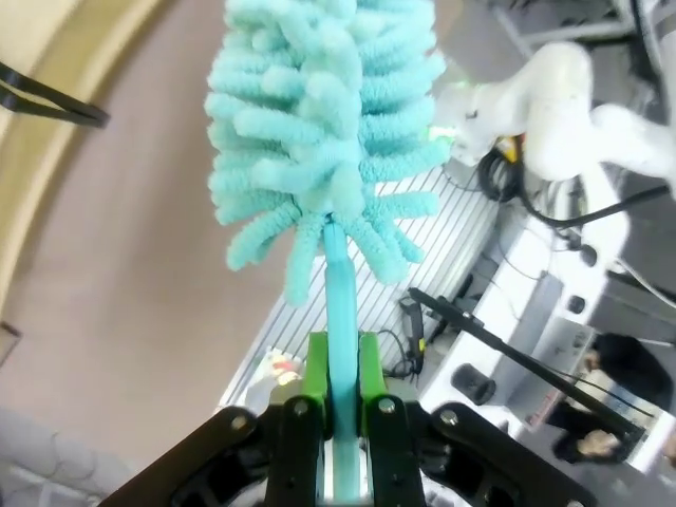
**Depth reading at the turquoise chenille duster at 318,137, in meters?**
I'd estimate 0.103 m.

